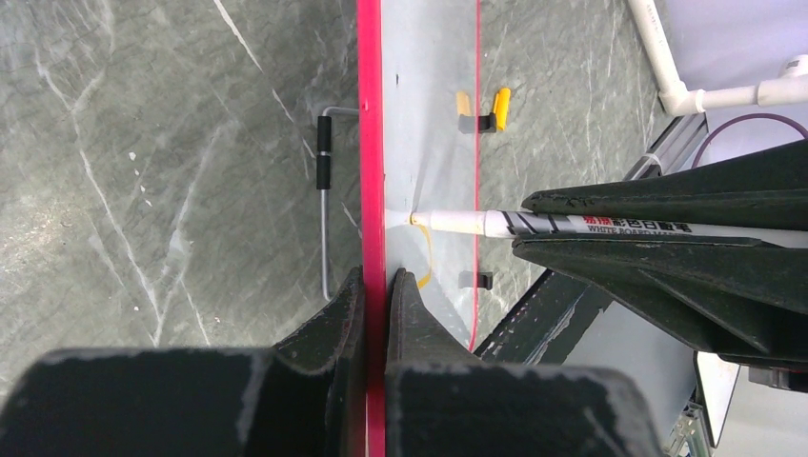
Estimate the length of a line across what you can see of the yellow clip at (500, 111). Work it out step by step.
True size ≈ 4.3 cm
Edge pixels: (498, 129), (503, 88)
Size in the image = √((503 - 498)² + (129 - 88)²) = 41 px
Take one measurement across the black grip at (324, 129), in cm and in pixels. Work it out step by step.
True size ≈ 2.6 cm
Edge pixels: (324, 116), (324, 150)
Size in the image = 150 - 116 = 34 px
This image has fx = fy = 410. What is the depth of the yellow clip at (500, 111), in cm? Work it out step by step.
Depth = focal length · true size / size in the image = 410 · 4.3 / 41 = 43.0 cm
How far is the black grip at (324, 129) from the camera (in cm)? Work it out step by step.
Depth = focal length · true size / size in the image = 410 · 2.6 / 34 = 31.4 cm
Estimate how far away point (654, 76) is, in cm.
59.8
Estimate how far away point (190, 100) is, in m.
0.263
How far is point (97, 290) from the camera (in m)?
0.244
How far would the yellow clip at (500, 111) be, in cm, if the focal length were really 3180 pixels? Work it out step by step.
Depth = focal length · true size / size in the image = 3180 · 4.3 / 41 = 333.5 cm
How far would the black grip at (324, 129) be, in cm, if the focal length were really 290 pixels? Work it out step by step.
Depth = focal length · true size / size in the image = 290 · 2.6 / 34 = 22.2 cm
